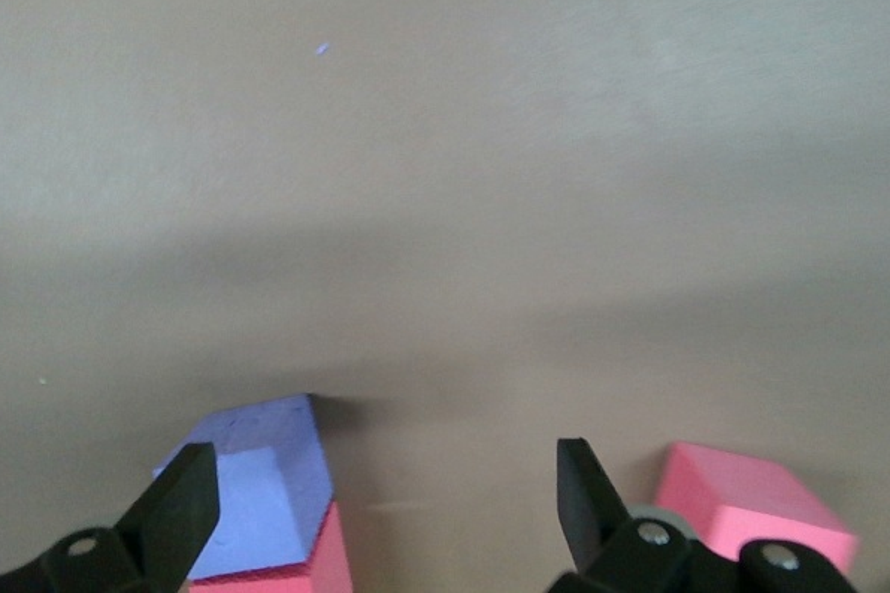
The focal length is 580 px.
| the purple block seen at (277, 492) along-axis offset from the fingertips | 9.5 centimetres |
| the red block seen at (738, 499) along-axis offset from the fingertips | 9.1 centimetres |
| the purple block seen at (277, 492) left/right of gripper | left |
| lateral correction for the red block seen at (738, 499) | 15.5 centimetres right |
